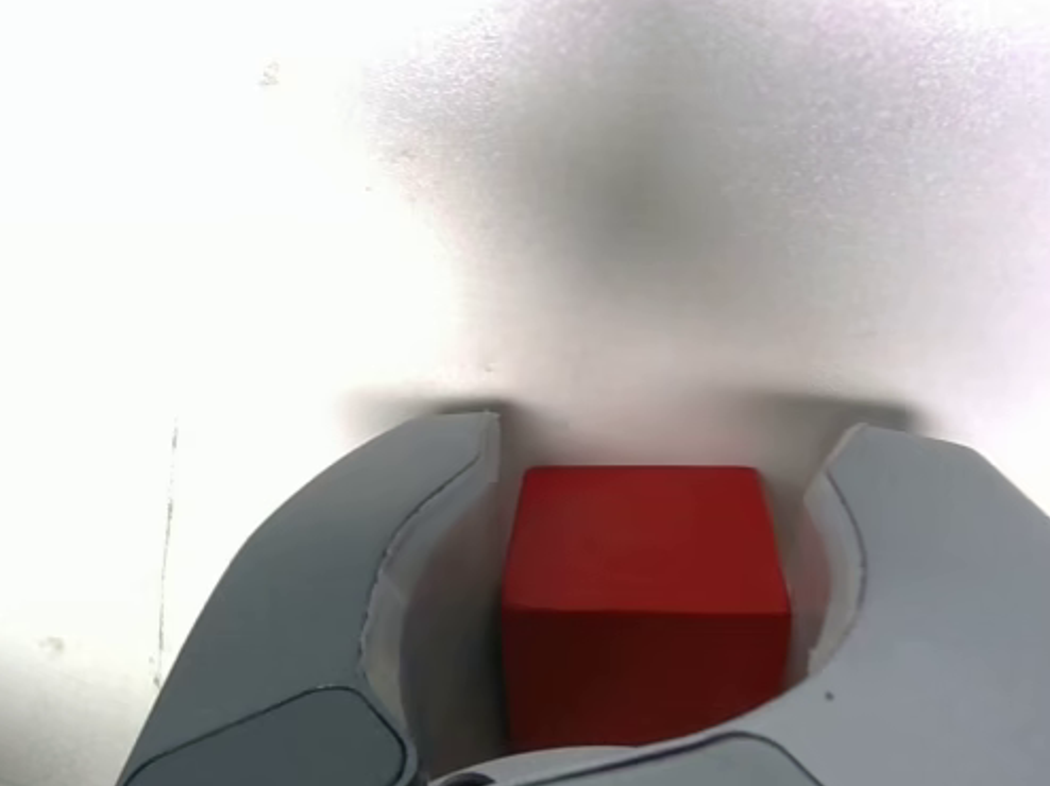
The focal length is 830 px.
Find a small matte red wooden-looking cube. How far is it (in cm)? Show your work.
Pixel: (645, 604)
Edges: (502, 608), (787, 608)
Size in pixels = 787 − 502 = 285 px
Real size ≈ 3.8 cm
Depth = focal length × real size ÷ size in pixels = 830 × 3.8 ÷ 285 = 11.1 cm
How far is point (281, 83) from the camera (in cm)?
11.9
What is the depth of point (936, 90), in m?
0.109
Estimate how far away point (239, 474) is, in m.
0.158
